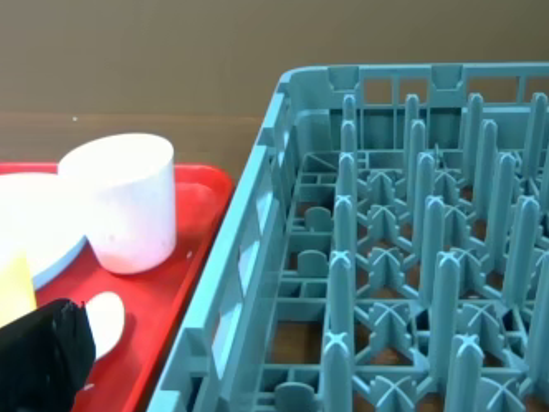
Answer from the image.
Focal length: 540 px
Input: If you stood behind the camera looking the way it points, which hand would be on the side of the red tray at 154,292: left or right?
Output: left
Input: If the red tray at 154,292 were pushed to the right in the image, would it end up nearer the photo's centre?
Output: yes
